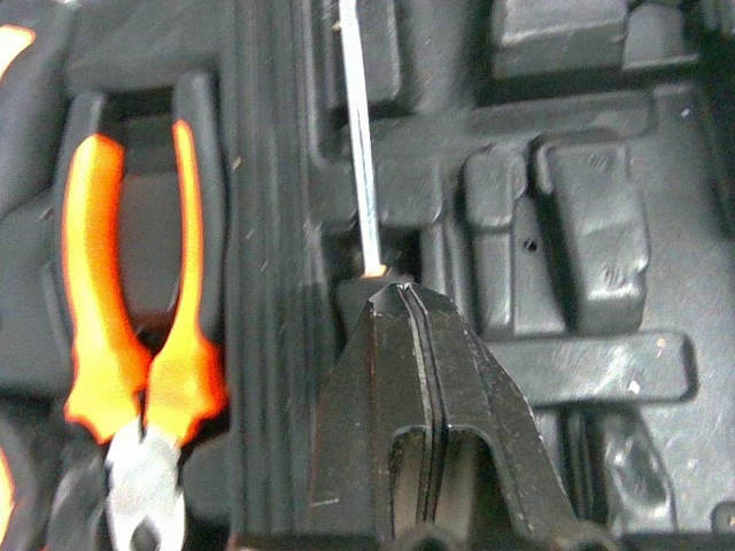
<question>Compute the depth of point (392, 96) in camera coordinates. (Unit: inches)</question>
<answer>4.9in</answer>
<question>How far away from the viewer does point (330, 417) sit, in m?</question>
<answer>0.062m</answer>
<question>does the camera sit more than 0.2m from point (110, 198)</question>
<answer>nope</answer>
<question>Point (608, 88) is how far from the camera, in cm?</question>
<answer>12.7cm</answer>
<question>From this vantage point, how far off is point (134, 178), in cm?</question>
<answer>13.3cm</answer>
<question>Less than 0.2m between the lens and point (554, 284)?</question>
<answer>yep</answer>
